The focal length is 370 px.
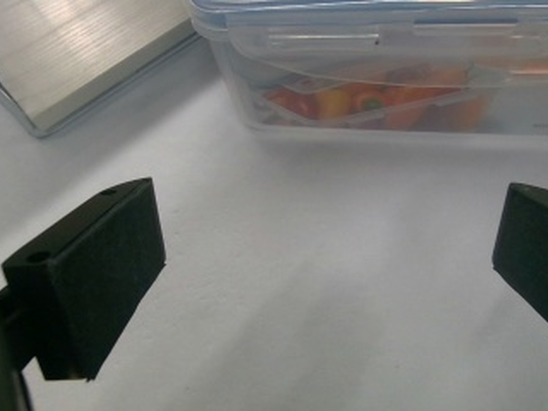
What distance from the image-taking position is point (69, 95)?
205 mm

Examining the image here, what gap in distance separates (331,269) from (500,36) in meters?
0.099

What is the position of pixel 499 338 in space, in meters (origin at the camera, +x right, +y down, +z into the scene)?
(0.077, 0.045, 0.121)

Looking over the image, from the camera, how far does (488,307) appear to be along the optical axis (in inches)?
4.97

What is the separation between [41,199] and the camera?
0.618 ft

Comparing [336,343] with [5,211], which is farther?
[5,211]

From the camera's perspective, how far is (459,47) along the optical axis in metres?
0.119

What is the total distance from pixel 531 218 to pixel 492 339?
63 millimetres

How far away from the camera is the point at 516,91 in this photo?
0.139 m

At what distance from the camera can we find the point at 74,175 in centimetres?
19.3

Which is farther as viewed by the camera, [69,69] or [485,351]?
[69,69]

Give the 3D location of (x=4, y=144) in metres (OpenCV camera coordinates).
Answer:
(-0.147, -0.033, 0.214)

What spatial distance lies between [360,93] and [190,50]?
0.124m

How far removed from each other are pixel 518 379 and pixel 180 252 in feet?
0.433

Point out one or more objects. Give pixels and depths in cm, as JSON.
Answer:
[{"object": "box", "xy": [446, 77], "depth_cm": 13.8}]

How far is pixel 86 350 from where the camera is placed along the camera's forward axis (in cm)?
7.0

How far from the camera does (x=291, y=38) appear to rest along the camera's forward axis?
130 millimetres

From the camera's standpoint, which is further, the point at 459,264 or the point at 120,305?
the point at 459,264
